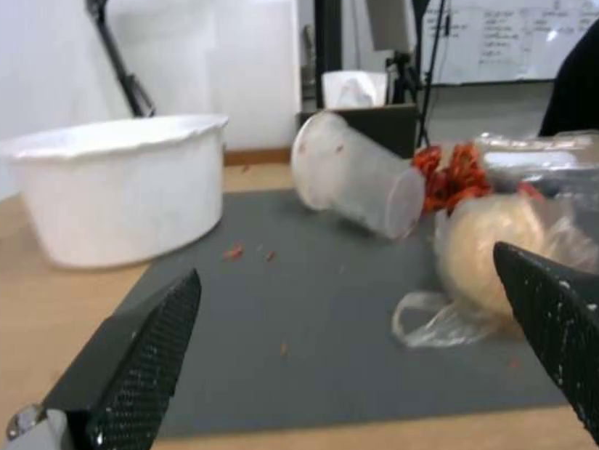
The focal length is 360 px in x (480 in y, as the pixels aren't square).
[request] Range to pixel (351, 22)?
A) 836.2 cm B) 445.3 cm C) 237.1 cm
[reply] C
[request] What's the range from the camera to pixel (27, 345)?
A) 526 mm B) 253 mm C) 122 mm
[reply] B
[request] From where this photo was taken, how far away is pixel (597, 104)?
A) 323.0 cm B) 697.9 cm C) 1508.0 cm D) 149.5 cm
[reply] D
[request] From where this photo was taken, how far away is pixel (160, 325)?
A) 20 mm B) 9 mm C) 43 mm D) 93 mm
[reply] D
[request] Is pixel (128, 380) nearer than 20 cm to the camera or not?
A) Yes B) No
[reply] A
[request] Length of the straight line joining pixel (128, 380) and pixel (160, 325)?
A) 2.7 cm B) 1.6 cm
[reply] B
